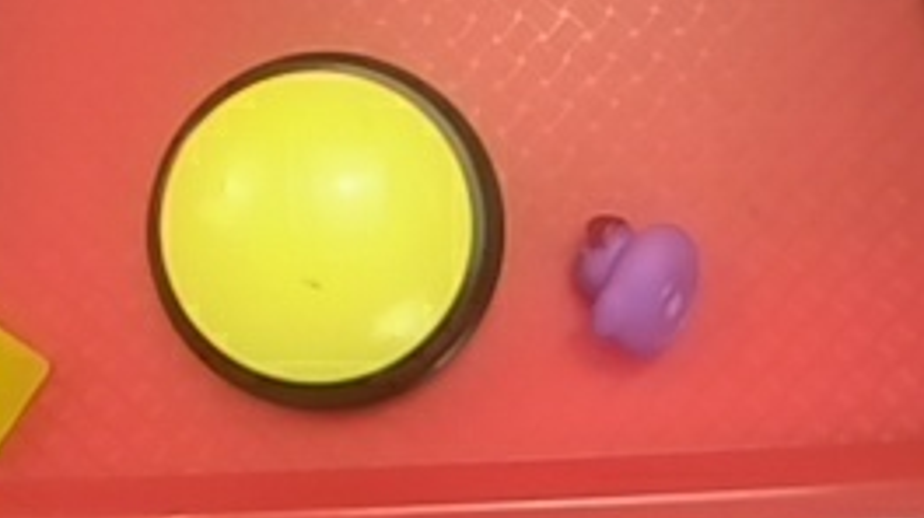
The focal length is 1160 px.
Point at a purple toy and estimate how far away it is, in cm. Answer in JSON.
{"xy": [635, 274], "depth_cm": 27.4}
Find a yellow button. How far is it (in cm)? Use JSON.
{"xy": [323, 215], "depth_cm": 25.7}
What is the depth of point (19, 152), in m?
0.290
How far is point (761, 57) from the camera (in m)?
0.295
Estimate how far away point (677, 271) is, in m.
0.276
